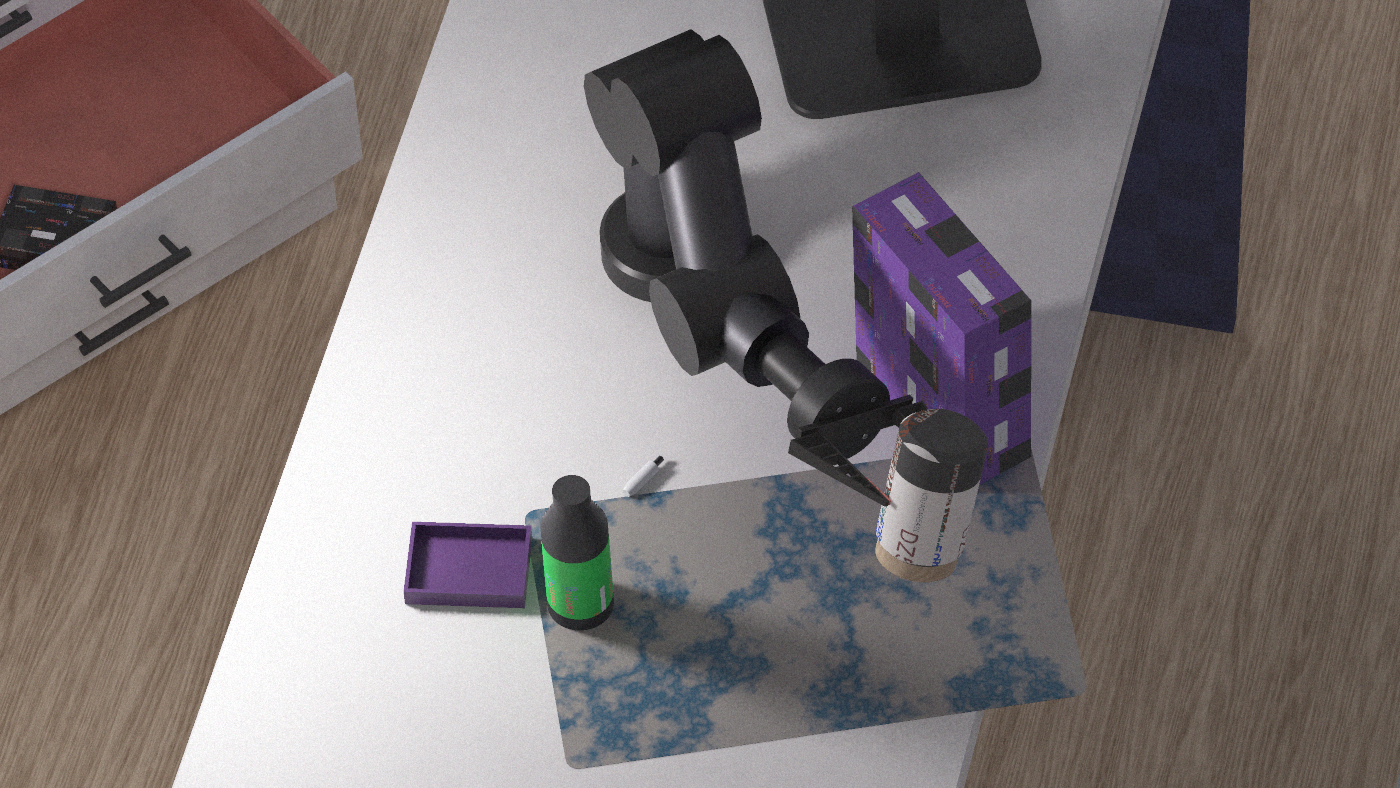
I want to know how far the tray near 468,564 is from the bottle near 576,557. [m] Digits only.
0.15

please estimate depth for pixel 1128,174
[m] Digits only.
6.39

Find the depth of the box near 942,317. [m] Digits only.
5.12

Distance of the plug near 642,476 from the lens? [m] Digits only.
5.26

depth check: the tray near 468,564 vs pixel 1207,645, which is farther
pixel 1207,645

